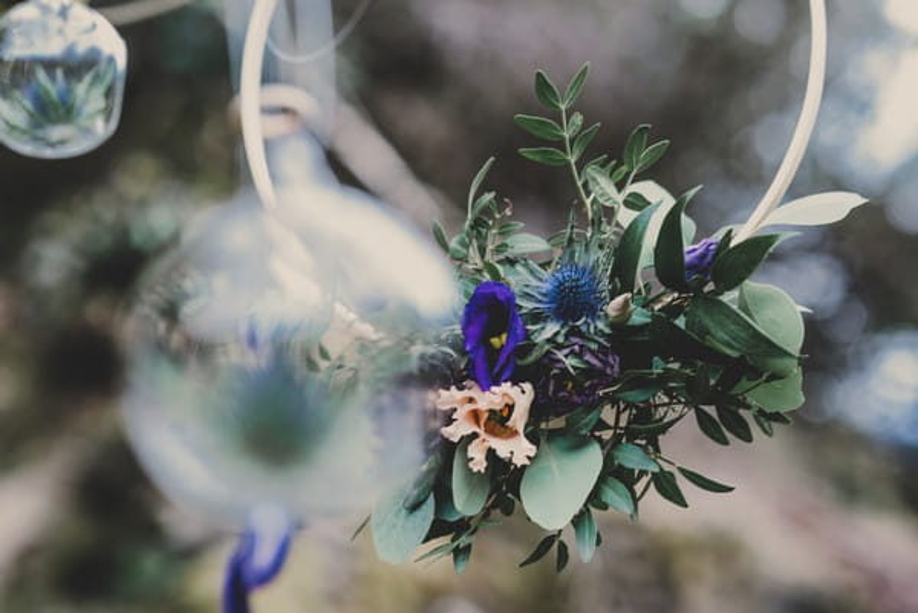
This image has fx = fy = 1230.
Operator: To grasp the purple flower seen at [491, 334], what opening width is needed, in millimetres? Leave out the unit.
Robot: 28
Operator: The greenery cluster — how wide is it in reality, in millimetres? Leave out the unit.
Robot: 216
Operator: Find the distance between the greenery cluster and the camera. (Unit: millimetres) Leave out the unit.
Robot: 565
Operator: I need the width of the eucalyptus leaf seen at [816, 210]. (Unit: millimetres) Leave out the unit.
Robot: 14
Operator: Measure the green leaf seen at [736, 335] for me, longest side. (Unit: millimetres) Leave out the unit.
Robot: 54
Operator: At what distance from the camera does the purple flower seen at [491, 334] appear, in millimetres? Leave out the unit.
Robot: 560
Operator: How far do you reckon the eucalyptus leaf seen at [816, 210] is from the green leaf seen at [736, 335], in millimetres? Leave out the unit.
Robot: 86
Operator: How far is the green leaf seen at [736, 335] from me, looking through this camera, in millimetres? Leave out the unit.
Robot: 533
